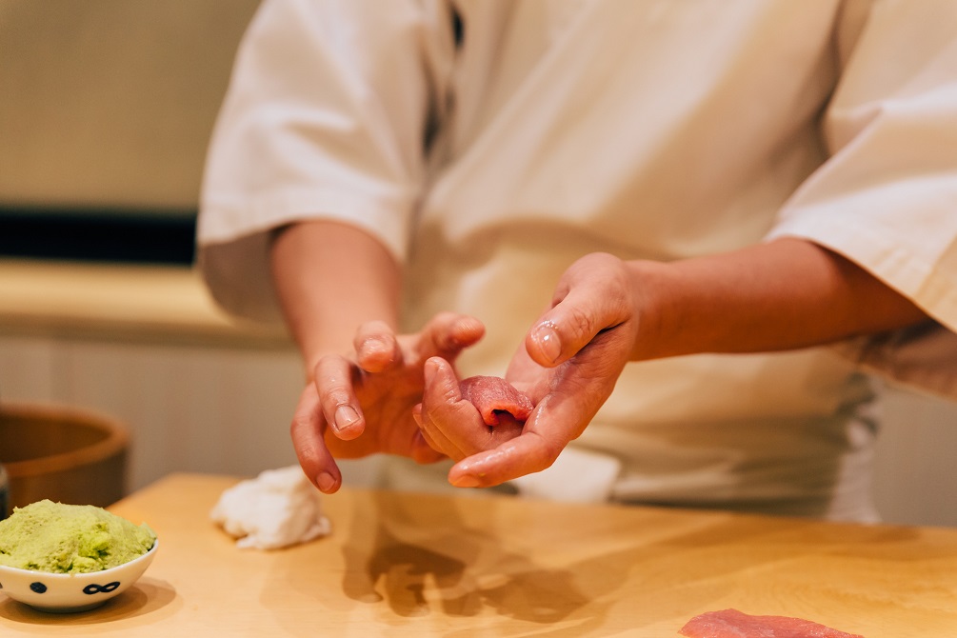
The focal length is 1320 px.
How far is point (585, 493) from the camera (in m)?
1.040
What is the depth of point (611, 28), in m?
1.019
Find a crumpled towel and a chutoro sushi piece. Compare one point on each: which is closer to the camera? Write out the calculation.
Crumpled towel: at (271, 509), depth ≈ 91.6 cm
Chutoro sushi piece: at (496, 398), depth ≈ 77.4 cm
Compare the depths: 77.4 < 91.6
Closer: chutoro sushi piece
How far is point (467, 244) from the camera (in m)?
1.092
